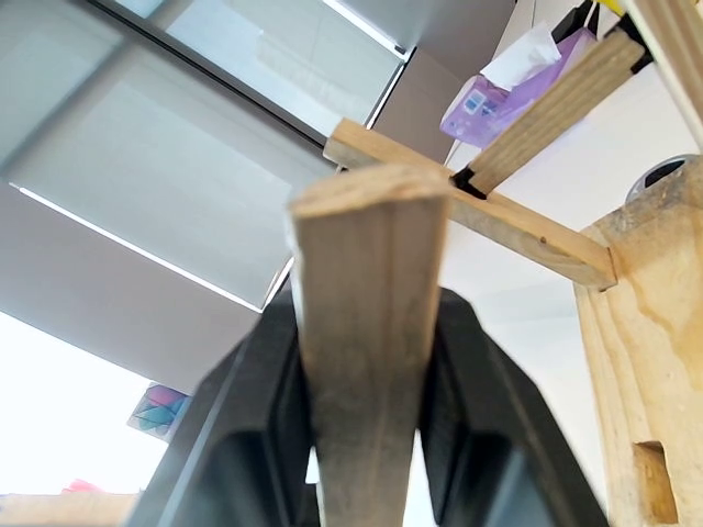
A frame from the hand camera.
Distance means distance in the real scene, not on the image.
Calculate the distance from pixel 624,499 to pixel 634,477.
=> ~1.2 cm
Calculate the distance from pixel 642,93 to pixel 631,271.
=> ~24.8 cm
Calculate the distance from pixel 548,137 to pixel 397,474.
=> ~20.1 cm
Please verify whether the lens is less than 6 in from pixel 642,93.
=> no
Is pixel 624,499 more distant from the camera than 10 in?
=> no
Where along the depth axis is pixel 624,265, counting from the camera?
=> ~22.5 cm
